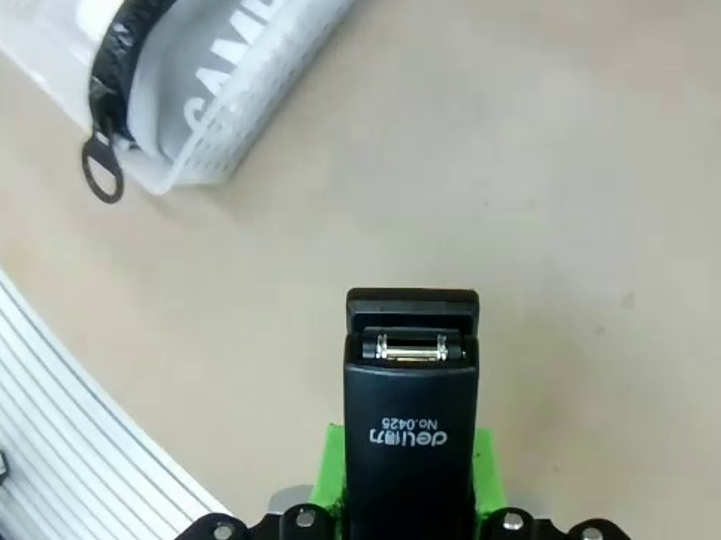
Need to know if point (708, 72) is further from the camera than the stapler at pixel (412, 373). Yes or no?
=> Yes.
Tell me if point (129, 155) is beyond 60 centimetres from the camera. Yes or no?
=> No.
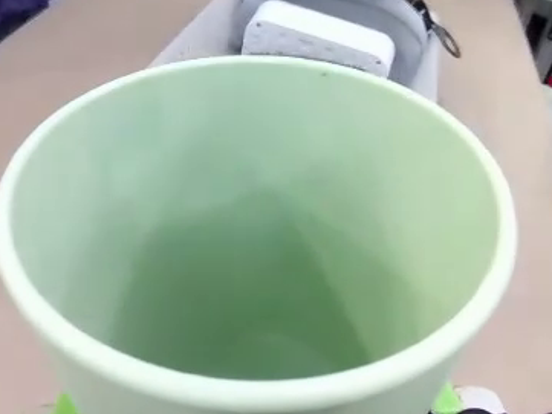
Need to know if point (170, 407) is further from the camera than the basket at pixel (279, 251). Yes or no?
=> No.
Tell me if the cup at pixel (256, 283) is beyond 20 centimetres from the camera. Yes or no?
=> No.
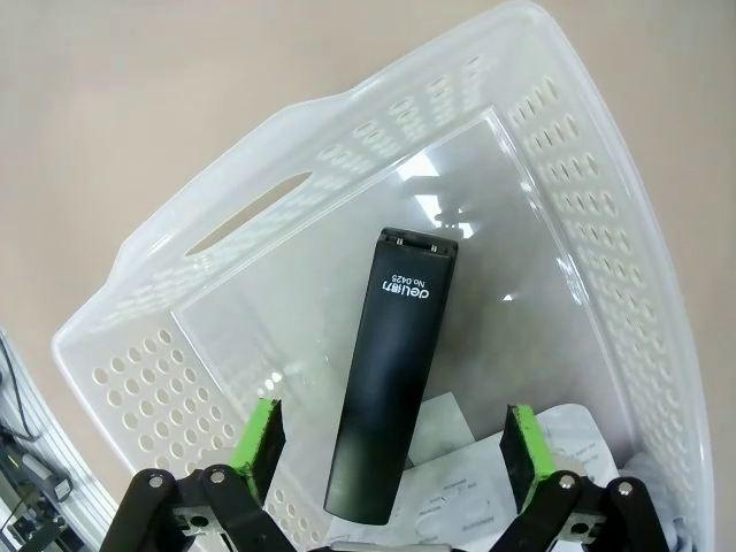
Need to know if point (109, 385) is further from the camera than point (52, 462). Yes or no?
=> No.
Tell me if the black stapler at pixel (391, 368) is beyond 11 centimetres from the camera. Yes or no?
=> Yes.
